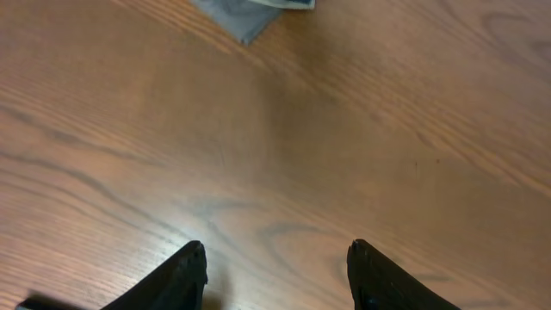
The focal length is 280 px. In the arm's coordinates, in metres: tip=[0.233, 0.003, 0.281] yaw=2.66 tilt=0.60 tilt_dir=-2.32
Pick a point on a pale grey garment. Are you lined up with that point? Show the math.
Pale grey garment: pixel (244, 16)
Spot straight below the gripper: (237, 204)
Error right in the image ≈ 0.000 m
Error up in the image ≈ 0.259 m
Image right, in the arm's axes = (cos(yaw), sin(yaw)) = (cos(2.66), sin(2.66)) = (-0.886, 0.463)
Image up, in the arm's axes = (-sin(yaw), cos(yaw)) = (-0.463, -0.886)
Move = error right × image right + error up × image up = 0.000 × (-0.886, 0.463) + 0.259 × (-0.463, -0.886) = (-0.120, -0.229) m
New position = tip + move = (0.233, 0.003) + (-0.120, -0.229) = (0.113, -0.226) m
Distance to move = √((-0.120)² + (-0.229)²) = 0.259 m
Lined up (within 0.02 m)? 0.259 ≥ 0.02, so no
